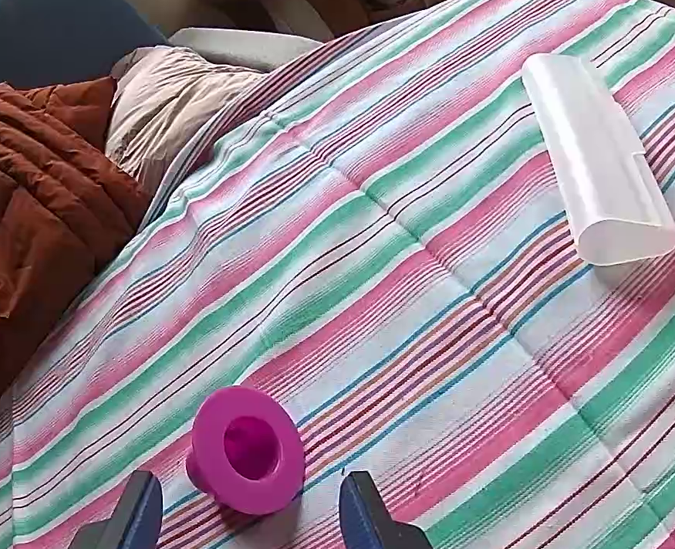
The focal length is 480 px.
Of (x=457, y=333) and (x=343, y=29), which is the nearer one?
(x=457, y=333)

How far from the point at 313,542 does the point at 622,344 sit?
15.5 centimetres

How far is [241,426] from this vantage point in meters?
0.19

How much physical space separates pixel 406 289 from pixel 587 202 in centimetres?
9.9

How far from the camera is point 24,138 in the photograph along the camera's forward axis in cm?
40.8

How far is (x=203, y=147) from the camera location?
413mm

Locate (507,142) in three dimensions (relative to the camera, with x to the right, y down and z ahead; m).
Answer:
(0.103, -0.081, 0.266)

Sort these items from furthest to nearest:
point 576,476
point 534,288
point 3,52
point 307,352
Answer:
point 3,52
point 307,352
point 534,288
point 576,476

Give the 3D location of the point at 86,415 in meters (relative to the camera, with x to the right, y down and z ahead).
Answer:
(-0.167, 0.092, 0.275)

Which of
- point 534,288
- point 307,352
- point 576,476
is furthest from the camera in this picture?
point 307,352

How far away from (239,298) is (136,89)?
1.293 ft

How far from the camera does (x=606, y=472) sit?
0.14 meters

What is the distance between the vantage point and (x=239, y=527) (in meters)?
0.19

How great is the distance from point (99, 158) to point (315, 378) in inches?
13.62

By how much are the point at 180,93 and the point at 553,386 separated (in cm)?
47.4

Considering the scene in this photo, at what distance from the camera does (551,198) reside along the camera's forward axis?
229 mm

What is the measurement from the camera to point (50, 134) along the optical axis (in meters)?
0.42

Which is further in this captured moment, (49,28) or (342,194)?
(49,28)

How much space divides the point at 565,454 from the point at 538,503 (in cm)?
2.1

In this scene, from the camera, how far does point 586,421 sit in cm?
16.0

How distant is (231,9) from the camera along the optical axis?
101.9 centimetres

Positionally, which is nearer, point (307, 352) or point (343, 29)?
point (307, 352)

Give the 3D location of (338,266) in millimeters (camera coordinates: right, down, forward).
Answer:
(0, -4, 263)
